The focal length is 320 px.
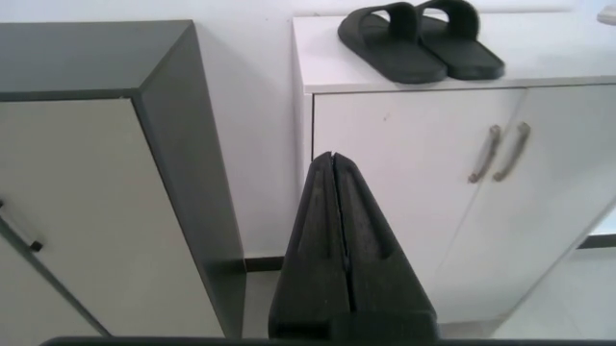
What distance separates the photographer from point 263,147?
23.91 inches

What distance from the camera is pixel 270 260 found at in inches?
31.33

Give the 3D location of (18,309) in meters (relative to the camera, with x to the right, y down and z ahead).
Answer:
(-0.466, 0.213, 0.502)

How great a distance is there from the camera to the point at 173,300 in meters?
0.502

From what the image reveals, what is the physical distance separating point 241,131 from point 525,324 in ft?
2.432

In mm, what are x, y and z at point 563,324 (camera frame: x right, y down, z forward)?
(569, 326, 693)

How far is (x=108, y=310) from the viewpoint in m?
0.515

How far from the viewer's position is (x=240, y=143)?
0.600 metres

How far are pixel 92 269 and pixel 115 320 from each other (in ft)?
0.455

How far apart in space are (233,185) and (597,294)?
90.4 centimetres

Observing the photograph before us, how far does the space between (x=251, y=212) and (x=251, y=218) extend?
0.059 ft

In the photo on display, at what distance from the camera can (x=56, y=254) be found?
1.411 ft

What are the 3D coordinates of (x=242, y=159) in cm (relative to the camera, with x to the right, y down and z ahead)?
(-13.0, -3.8, 62.1)

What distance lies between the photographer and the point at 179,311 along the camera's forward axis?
524mm

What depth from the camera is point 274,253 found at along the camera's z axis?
2.645 feet

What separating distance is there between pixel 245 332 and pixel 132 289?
31.6 centimetres

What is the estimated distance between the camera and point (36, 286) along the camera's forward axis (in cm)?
47.1

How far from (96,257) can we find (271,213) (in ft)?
1.167
